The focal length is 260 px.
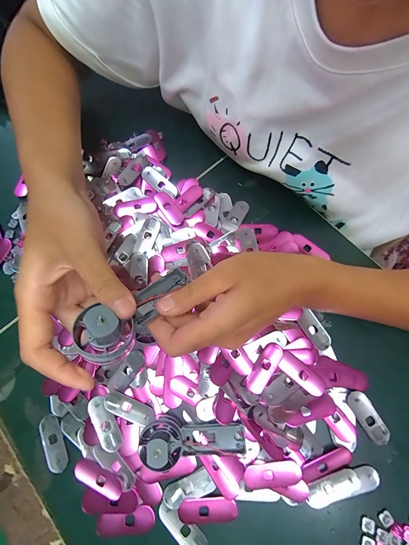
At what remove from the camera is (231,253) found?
28.0 cm

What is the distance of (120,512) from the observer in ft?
0.74

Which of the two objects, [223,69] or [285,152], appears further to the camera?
[285,152]

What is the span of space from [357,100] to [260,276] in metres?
0.15

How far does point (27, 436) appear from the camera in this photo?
0.25 metres

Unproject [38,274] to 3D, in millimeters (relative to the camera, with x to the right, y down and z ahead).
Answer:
(-108, 1, 167)

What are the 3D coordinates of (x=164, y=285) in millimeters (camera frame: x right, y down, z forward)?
(-33, 10, 212)

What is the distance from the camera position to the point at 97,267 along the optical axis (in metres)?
0.17

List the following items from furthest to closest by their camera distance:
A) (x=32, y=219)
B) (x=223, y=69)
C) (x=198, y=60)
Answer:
(x=198, y=60) → (x=223, y=69) → (x=32, y=219)

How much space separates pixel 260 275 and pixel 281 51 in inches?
6.47

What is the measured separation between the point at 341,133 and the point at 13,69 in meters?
0.31

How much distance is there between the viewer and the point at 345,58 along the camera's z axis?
162 mm

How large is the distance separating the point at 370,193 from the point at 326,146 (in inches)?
2.51

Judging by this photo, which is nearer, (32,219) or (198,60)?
(32,219)

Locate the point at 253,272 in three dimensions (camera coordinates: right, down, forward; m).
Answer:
(0.035, 0.000, 0.183)

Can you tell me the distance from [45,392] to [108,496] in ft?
0.36

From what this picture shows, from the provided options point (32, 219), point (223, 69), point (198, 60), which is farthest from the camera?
point (198, 60)

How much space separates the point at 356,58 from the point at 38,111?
0.25 m

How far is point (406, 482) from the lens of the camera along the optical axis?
0.23 m

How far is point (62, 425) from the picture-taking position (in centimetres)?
24.9

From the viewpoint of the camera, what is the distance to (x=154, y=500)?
0.748 feet

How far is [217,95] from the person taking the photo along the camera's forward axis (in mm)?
242
